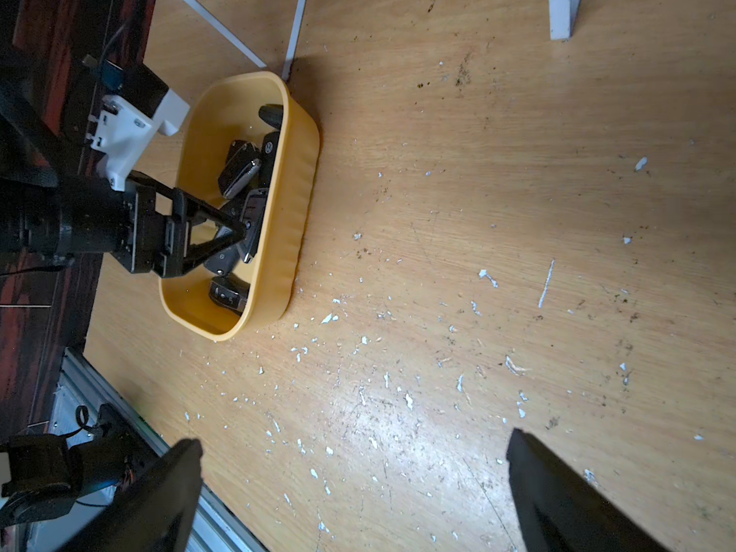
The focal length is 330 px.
The storage box at <287, 207> and point <128, 363> are 421 mm apart.
Point <427, 507> and point <477, 102> are 301 mm apart.
Point <459, 18> and point <302, 198> are 201 mm apart.
Point <26, 74> and point <261, 391> are 306 mm apart.
The z-distance from the camera to point <261, 391> is 358 mm.
The storage box at <287, 207> has a depth from the camera of 304 mm.
The image puts point <427, 507> at a depth of 260 mm.
